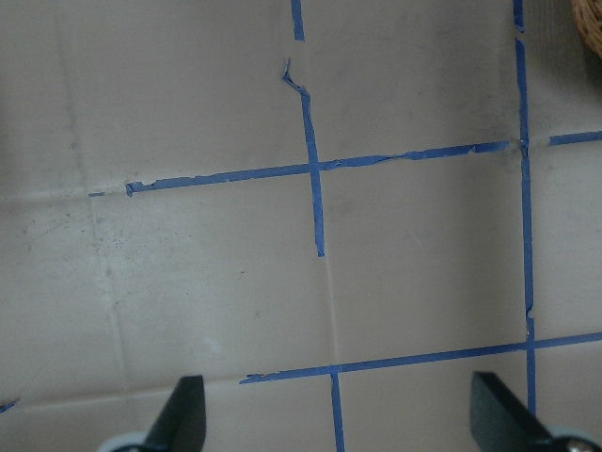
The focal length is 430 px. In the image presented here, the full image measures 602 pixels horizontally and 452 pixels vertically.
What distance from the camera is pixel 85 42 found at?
0.46m

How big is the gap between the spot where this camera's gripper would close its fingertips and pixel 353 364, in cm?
37.7

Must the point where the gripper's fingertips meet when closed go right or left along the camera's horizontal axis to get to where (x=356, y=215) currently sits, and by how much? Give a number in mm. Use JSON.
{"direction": "right", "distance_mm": 46}

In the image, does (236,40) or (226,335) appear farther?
(226,335)

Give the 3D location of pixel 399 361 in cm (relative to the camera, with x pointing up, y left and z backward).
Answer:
(-16.5, -11.0, -51.8)

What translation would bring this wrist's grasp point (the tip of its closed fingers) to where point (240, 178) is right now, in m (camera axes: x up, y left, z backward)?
(0.109, 0.084, -0.322)

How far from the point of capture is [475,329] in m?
0.52

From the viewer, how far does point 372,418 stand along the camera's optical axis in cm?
52.8

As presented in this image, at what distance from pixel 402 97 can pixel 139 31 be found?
0.29 meters

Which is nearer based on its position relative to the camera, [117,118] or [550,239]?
[117,118]

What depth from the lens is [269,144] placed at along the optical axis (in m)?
0.48

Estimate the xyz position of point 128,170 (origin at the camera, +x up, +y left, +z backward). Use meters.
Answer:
(0.057, 0.195, -0.476)

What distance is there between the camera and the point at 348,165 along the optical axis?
1.584 ft

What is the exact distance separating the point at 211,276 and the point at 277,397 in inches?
6.59

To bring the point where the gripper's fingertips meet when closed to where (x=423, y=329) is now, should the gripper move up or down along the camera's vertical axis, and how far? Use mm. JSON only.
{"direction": "down", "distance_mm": 65}

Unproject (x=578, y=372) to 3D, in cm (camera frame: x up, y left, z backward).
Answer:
(-18.3, -33.2, -52.8)

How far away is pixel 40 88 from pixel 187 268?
0.25m

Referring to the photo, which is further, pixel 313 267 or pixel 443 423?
pixel 443 423

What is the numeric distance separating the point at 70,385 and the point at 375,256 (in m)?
0.39

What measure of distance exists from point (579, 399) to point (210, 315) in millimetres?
463

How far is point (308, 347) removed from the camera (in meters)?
0.51

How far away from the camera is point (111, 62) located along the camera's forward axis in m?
0.46

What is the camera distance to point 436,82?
473mm

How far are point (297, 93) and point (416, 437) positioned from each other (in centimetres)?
43.3

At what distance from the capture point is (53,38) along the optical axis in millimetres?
454
